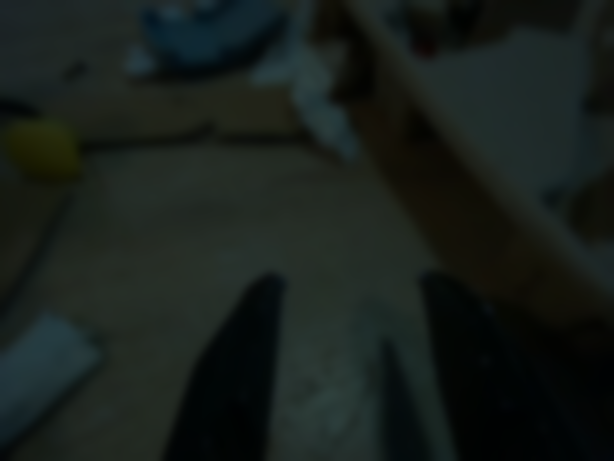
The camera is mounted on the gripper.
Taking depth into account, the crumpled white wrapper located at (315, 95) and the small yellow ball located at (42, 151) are 144mm apart.
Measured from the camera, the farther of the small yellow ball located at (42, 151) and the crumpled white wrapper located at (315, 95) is the crumpled white wrapper.
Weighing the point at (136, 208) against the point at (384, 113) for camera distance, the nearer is the point at (136, 208).
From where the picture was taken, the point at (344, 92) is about 237mm away.
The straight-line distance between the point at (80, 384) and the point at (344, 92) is 198mm.
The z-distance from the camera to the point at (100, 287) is 165mm.
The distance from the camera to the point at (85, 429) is 132mm.
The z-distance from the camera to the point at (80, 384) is 140mm.
